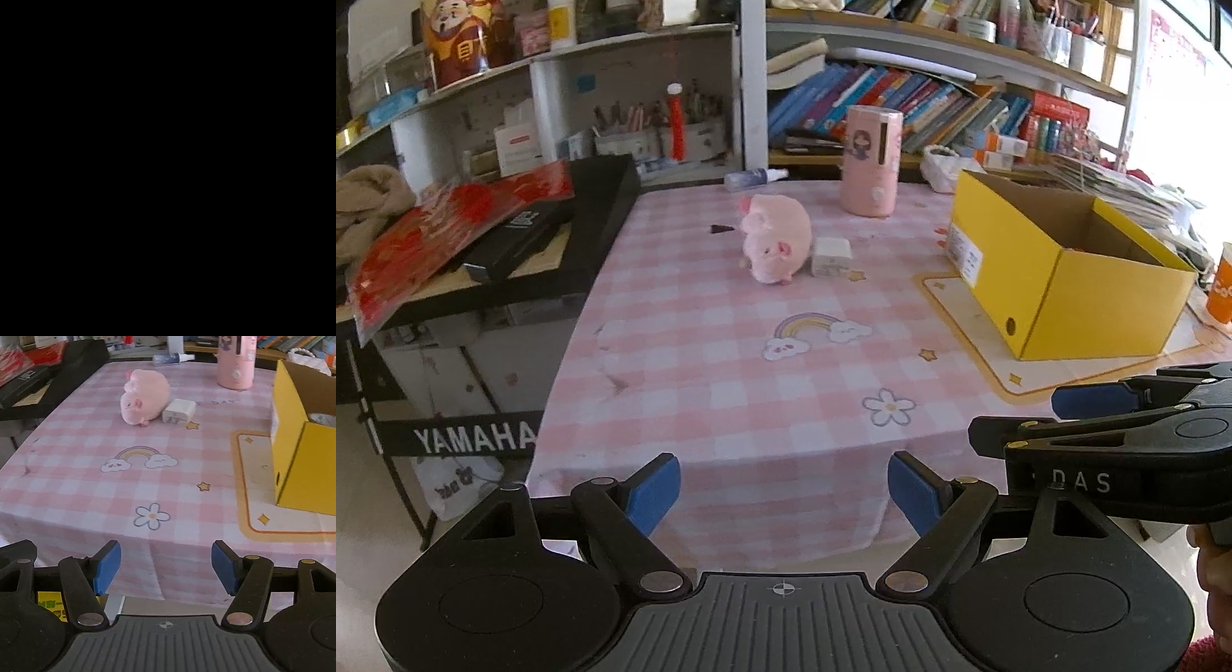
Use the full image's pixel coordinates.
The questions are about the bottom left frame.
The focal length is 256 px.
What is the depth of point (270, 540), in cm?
25.2
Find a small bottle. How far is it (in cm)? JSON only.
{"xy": [173, 358], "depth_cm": 63.5}
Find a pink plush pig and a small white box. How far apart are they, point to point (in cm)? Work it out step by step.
Pink plush pig: pixel (144, 397), depth ≈ 38.8 cm
Small white box: pixel (179, 412), depth ≈ 39.7 cm
Offset in the image plane ≈ 6.0 cm
Depth offset = 39.7 - 38.8 = 0.9 cm
Distance = √(offset in the image plane² + depth offset²) = √(6.0² + 0.9²) = 6.1 cm
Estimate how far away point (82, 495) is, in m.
0.31
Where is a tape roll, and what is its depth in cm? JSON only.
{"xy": [331, 421], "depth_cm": 36.1}
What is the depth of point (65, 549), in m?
0.30
